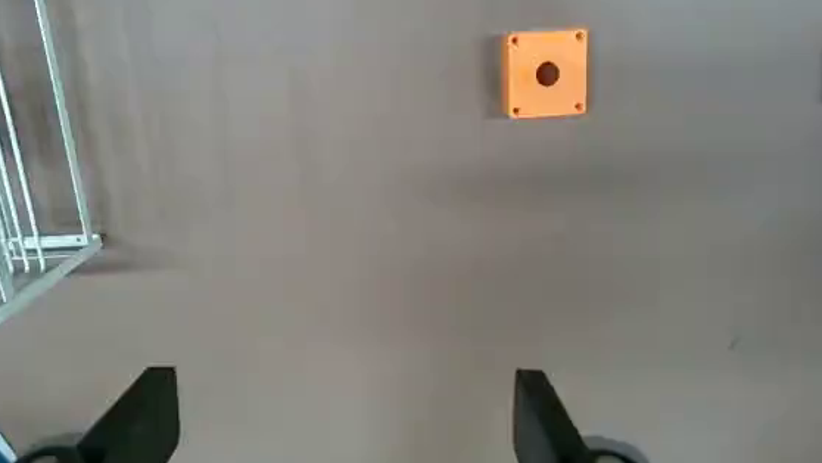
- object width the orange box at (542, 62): 7.7 centimeters
